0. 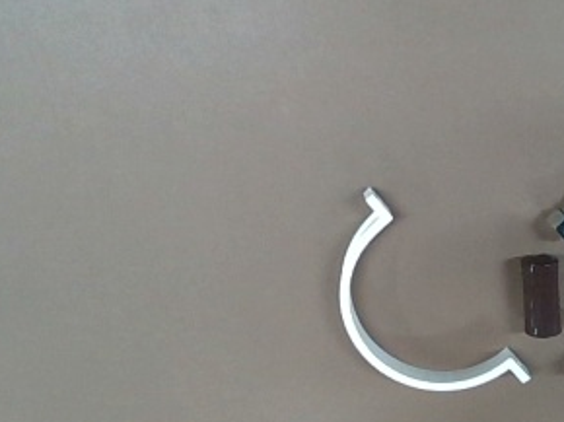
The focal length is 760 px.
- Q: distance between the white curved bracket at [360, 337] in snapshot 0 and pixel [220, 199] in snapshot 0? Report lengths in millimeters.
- Somewhere around 156 mm.
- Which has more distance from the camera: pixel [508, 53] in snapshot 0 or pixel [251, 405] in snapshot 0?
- Pixel [251, 405] in snapshot 0 lies farther out.
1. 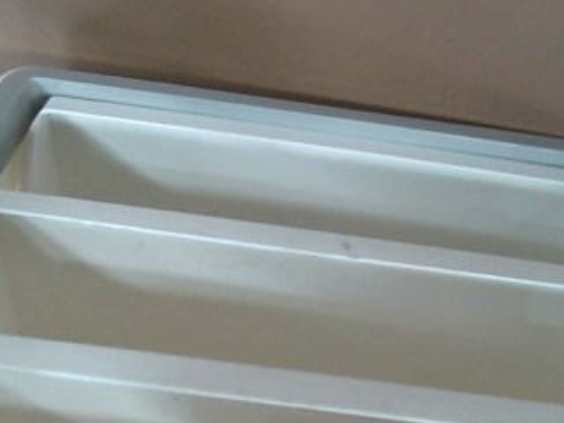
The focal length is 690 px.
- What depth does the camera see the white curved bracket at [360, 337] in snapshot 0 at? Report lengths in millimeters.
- 598 mm.
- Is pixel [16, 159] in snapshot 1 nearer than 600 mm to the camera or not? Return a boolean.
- True
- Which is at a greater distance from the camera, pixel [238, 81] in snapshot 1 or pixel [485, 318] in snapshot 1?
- My answer is pixel [238, 81] in snapshot 1.
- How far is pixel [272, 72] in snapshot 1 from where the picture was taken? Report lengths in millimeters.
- Roughly 306 mm from the viewpoint.
